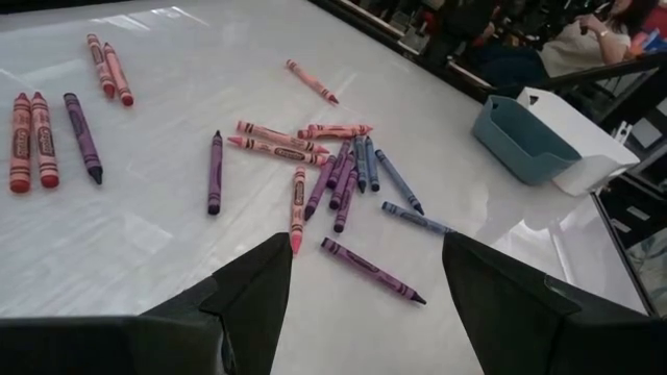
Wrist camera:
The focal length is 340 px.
Would it be accurate to say the purple crayon seen at (352, 259) is farther from the camera than the pink crayon seen at (309, 79)?
Answer: No
Pulled directly away from the camera, would the purple crayon seen at (352, 259) lead the way ahead of the pink crayon seen at (309, 79)?
Answer: No
